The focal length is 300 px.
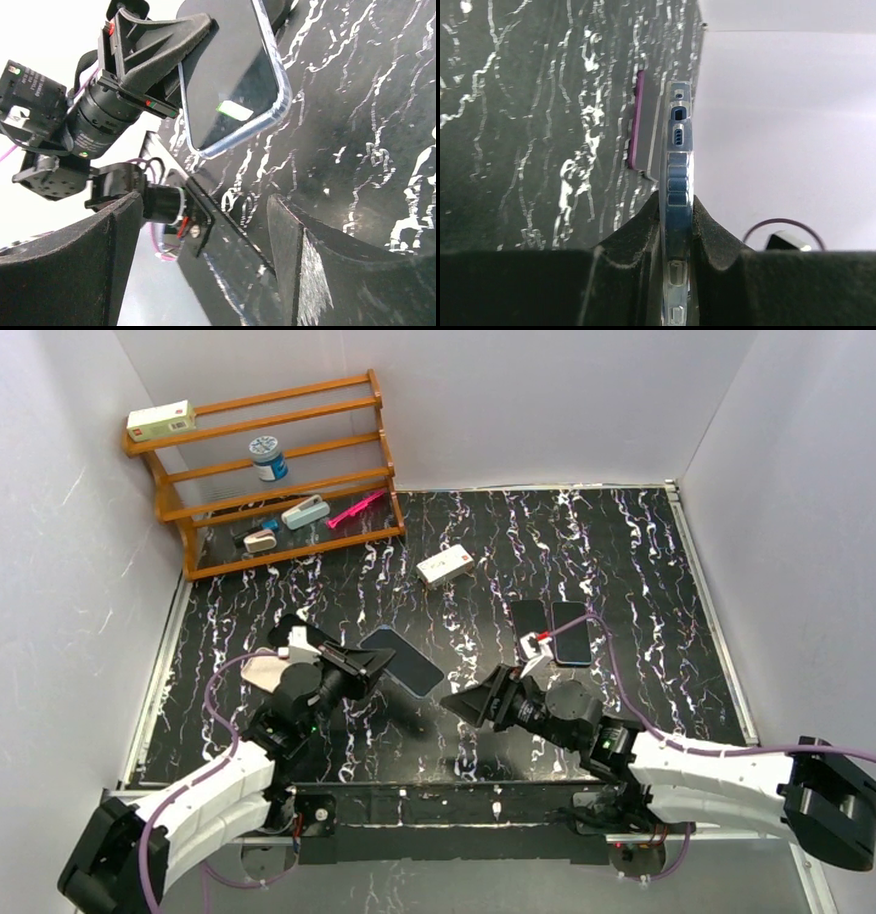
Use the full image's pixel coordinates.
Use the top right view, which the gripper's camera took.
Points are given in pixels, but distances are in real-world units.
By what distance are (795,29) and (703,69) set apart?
11.08 inches

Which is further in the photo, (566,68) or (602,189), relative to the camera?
(602,189)

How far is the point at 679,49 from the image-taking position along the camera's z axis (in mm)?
619

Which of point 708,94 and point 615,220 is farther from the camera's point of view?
point 708,94

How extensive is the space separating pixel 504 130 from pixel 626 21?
0.23 m

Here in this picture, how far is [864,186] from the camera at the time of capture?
69.8cm

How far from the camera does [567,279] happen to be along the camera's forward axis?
1.30 inches

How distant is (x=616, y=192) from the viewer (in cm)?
39.9

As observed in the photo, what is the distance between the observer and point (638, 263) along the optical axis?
63 mm

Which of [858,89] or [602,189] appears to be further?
[858,89]

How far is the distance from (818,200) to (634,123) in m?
0.56

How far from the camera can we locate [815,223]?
0.72 meters

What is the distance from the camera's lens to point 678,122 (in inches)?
4.62

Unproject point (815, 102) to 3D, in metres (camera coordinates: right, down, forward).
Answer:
(0.430, -0.165, 0.769)

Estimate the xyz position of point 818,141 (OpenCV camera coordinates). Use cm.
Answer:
(42.7, -5.7, 75.0)

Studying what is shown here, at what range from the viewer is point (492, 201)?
0.21 m

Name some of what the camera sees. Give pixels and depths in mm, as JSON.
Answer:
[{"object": "cased phone", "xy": [678, 163], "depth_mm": 108}]

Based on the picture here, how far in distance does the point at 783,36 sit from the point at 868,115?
322 millimetres
